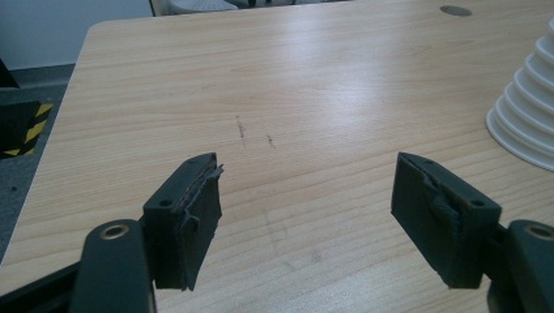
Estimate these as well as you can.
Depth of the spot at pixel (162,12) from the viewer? 144.7 cm
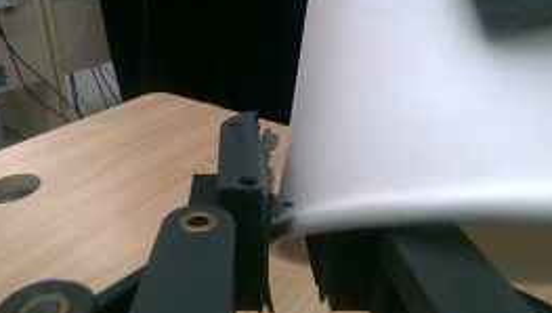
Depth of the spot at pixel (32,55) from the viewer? 142.7 cm
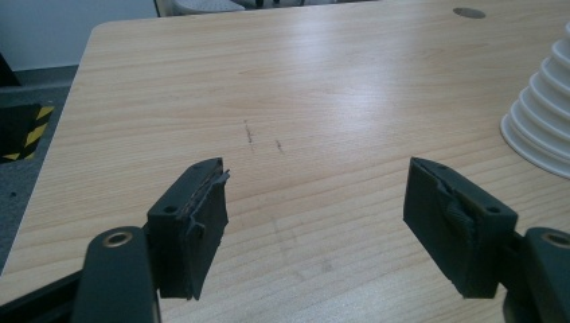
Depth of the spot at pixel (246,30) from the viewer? 38.8 cm
